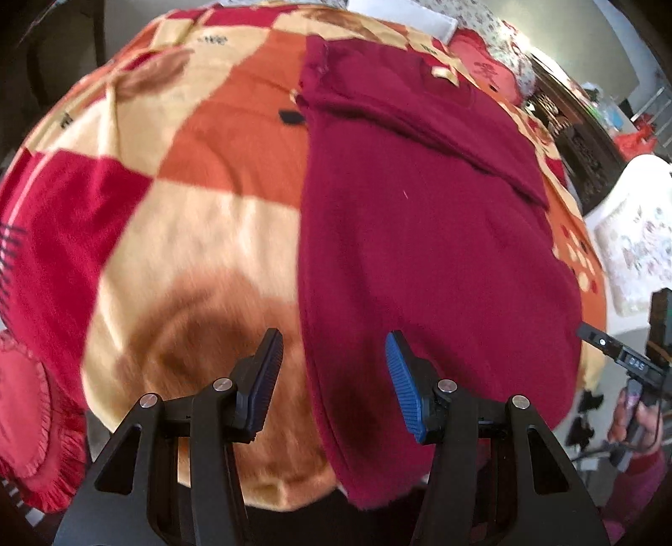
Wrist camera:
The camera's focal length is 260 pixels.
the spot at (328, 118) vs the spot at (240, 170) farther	spot at (328, 118)
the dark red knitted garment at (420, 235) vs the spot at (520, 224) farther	spot at (520, 224)
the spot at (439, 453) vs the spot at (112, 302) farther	spot at (112, 302)
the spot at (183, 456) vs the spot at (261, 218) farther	spot at (261, 218)
